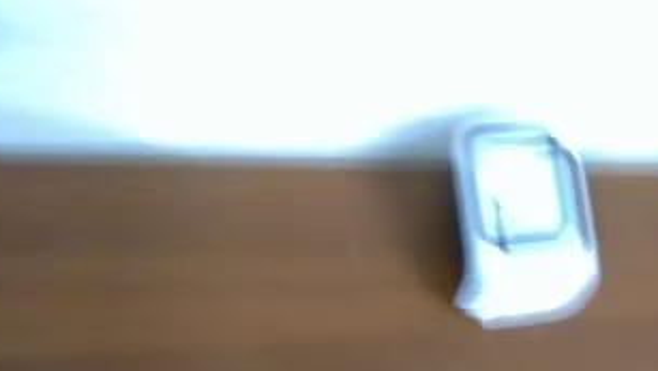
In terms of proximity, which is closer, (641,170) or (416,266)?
(416,266)

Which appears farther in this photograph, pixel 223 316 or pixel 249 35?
pixel 223 316

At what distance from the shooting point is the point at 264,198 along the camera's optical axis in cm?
55.6

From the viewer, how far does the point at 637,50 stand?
483 mm

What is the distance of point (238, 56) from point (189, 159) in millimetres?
122

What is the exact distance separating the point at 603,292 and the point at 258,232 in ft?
0.938

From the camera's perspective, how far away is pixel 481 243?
19.09 inches

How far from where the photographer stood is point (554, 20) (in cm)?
45.4

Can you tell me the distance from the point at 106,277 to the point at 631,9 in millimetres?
401

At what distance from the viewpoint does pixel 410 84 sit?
0.507 m

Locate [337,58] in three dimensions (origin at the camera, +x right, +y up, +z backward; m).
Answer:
(0.007, 0.084, -0.479)

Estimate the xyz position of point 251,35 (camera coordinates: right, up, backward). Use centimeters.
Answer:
(-4.7, 9.3, -45.8)

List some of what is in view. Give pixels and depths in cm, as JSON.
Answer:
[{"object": "worktop", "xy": [159, 357], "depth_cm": 48.1}, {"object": "scanner", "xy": [526, 249], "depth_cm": 48.3}]

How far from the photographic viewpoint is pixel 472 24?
45.4 centimetres

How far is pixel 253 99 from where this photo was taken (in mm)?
514

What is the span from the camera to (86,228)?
52.4 centimetres

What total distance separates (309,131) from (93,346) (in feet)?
0.717

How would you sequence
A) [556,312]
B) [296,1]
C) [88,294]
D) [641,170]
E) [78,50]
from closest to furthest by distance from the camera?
[296,1], [78,50], [88,294], [556,312], [641,170]
